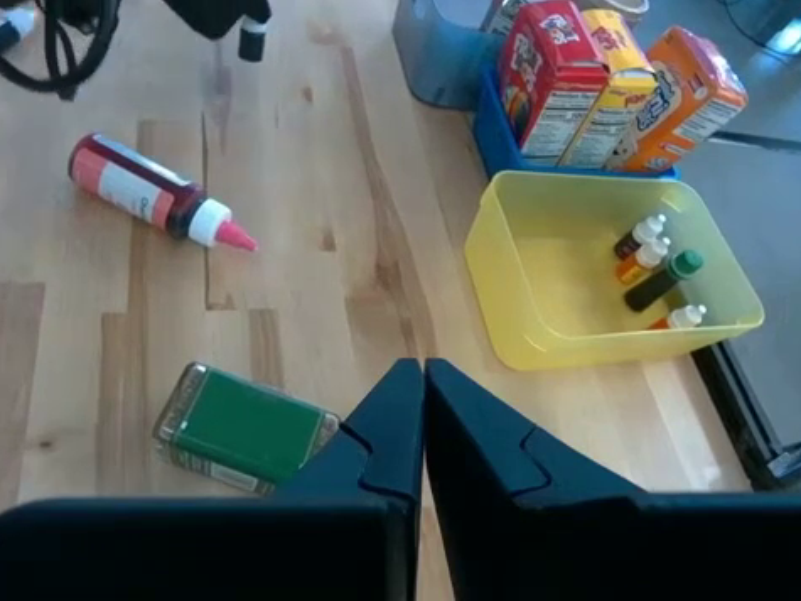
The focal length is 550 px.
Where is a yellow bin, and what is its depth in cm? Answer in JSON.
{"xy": [521, 314], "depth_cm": 33.3}
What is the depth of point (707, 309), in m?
0.395
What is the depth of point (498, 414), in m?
0.079
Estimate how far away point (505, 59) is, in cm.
41.3
